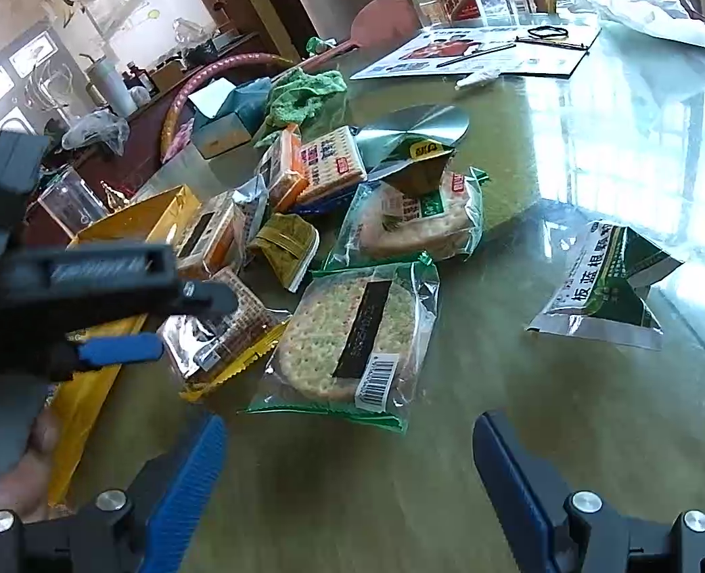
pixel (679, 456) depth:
13.1 cm
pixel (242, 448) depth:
23.2 cm
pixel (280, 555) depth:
17.7 cm
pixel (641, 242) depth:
15.5 cm
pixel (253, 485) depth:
21.1 cm
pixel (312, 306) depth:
22.2 cm
